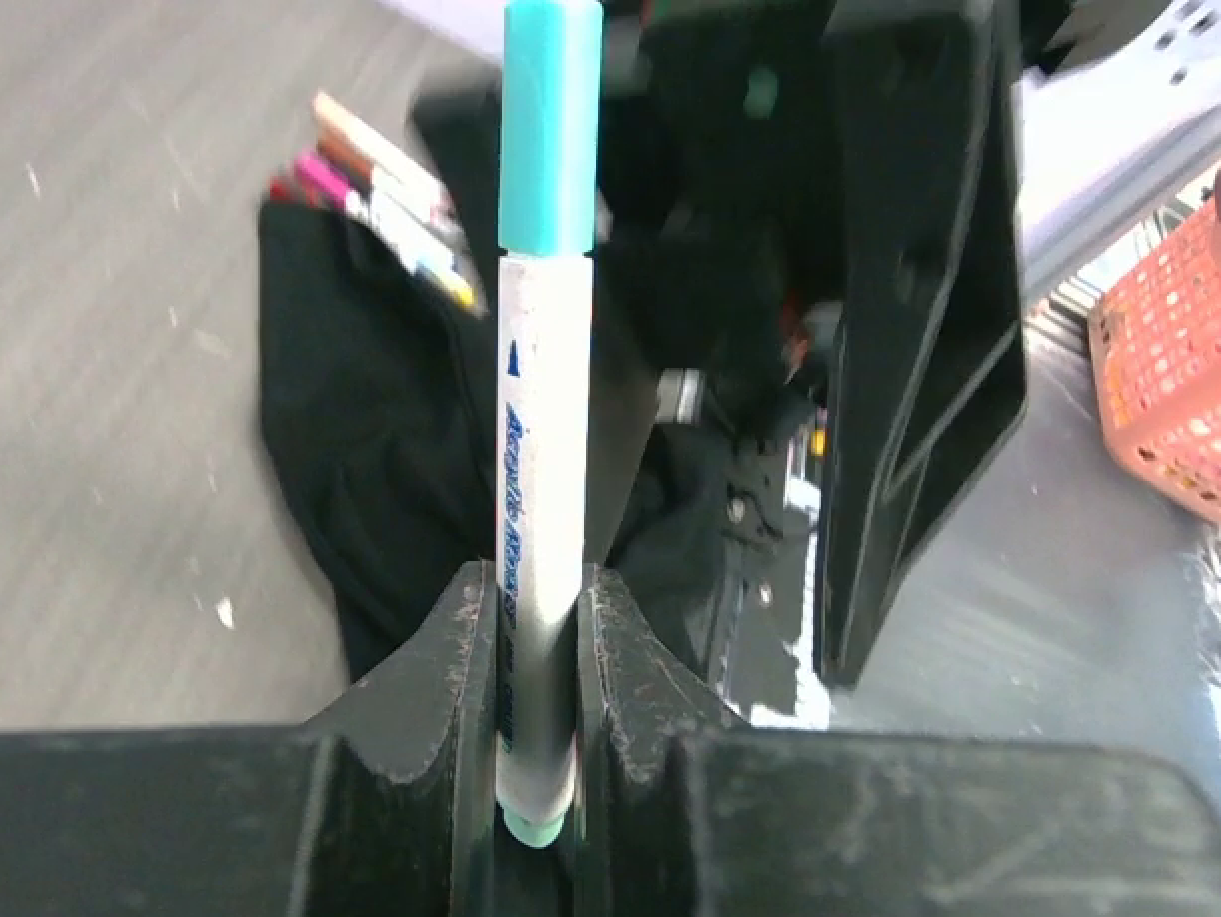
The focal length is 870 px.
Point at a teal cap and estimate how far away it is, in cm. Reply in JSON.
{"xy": [551, 89], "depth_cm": 10.3}
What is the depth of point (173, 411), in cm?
43.1
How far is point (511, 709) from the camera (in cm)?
12.9
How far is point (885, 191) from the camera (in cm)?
13.9
